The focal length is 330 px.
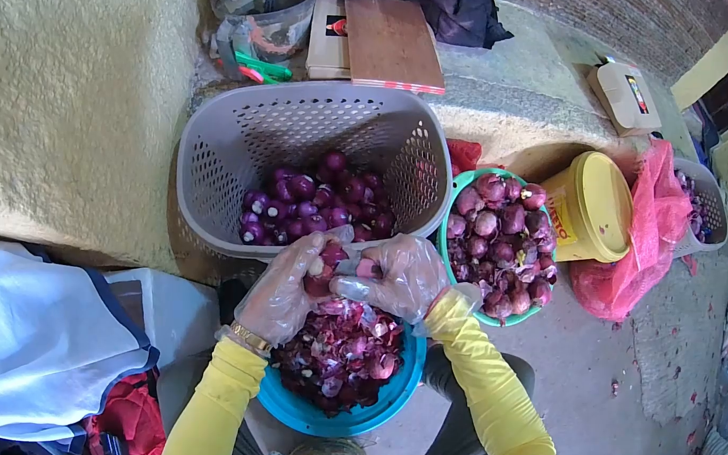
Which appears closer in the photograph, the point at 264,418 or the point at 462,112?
the point at 462,112

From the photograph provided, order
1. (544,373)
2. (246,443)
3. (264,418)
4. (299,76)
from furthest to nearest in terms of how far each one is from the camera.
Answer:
(544,373)
(264,418)
(299,76)
(246,443)

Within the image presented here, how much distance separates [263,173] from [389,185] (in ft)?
1.060

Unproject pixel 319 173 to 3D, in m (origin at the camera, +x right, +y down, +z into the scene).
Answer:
(-0.109, -0.135, 0.812)

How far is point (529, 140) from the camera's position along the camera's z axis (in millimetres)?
761

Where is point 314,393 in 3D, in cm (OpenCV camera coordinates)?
(-10.8, 39.1, 70.0)

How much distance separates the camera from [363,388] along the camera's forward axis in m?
0.705

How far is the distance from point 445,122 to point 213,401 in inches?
26.48

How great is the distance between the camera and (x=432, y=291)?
366 mm

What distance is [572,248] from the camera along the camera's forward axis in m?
0.786

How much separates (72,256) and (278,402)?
51.9cm

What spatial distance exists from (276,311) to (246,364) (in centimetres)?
6.7

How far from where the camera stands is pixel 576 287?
0.926 meters

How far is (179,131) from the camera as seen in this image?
1.785ft

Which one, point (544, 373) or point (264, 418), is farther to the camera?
point (544, 373)

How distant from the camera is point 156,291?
17.75 inches

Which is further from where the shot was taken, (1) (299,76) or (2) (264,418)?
(2) (264,418)

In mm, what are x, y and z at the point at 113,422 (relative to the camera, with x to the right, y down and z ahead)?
(-389, 308, 341)

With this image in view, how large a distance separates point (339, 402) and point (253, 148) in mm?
626

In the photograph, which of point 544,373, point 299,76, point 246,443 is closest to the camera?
point 246,443

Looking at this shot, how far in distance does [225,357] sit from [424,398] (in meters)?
0.695

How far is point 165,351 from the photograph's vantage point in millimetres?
439

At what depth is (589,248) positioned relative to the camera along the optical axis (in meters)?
0.690
